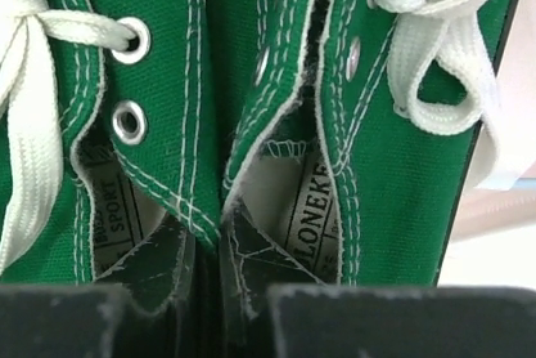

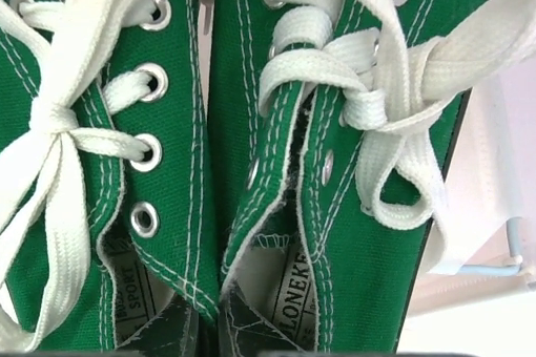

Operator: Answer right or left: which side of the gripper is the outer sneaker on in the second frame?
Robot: left
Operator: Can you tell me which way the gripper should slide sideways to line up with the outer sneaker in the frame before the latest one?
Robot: left
